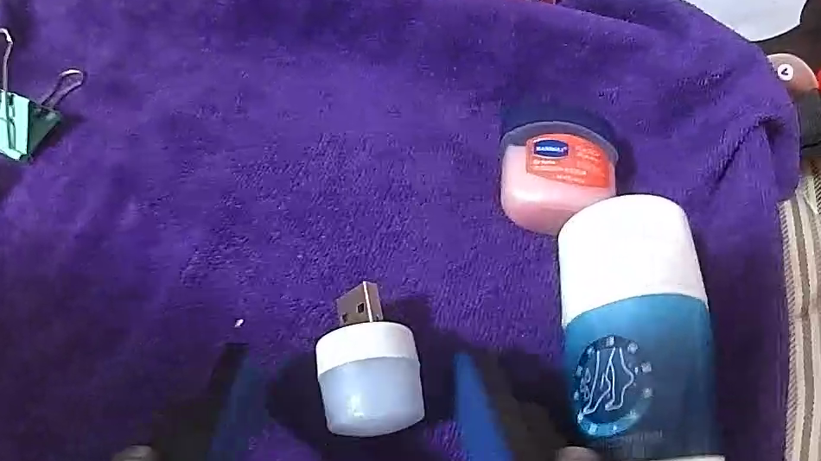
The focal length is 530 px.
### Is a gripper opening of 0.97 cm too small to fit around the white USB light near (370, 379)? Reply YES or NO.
YES

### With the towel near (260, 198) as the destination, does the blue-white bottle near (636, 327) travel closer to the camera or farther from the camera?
farther

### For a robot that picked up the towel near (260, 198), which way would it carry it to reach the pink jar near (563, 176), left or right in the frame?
right

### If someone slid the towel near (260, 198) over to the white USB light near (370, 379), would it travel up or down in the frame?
down

